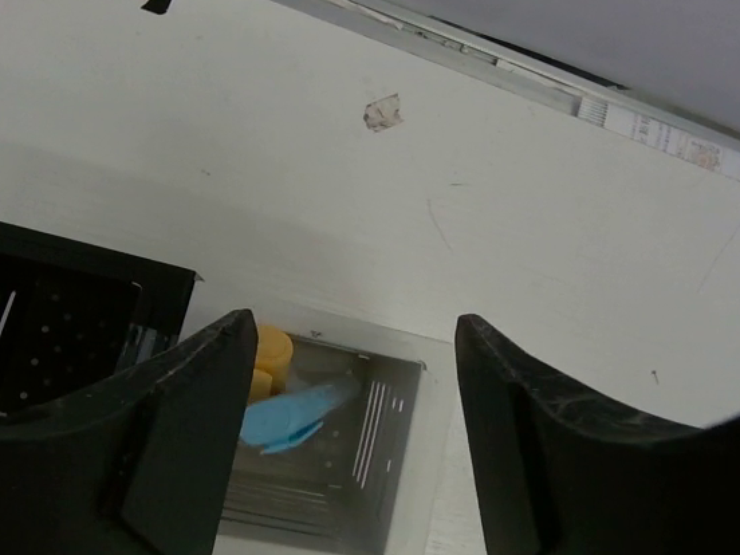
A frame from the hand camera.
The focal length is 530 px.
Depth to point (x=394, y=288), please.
That's 343 mm.
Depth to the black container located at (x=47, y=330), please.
That's 276 mm.
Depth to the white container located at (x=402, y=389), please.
That's 219 mm.
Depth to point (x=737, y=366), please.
That's 389 mm.
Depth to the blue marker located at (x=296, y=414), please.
That's 200 mm.
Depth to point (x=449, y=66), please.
That's 376 mm.
